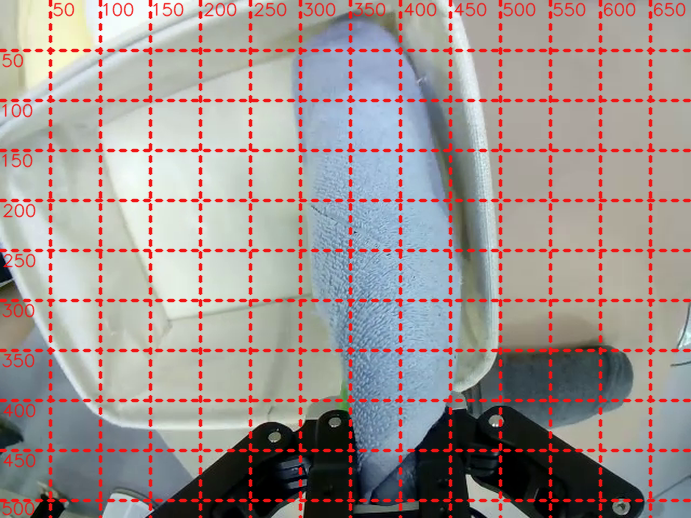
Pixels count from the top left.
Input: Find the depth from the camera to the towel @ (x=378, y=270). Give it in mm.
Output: 117
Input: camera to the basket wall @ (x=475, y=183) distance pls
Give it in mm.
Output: 166
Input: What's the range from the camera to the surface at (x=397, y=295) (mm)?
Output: 114
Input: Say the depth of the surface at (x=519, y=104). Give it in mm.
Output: 271
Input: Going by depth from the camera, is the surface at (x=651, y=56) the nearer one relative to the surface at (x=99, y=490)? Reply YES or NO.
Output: YES
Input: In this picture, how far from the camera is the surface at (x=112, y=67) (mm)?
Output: 145
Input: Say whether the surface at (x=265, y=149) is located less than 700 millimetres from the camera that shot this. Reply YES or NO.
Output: YES
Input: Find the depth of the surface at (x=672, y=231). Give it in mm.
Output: 310
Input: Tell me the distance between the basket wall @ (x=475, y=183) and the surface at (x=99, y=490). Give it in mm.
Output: 3278
